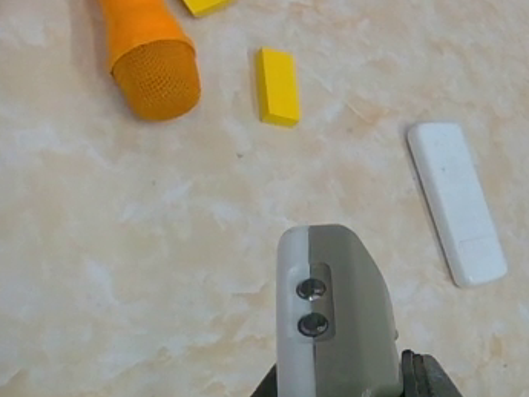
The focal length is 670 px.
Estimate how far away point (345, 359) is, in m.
0.113
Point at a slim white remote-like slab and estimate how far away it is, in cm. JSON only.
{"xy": [436, 138], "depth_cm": 52.3}
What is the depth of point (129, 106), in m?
0.370
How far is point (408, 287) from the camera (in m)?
0.486
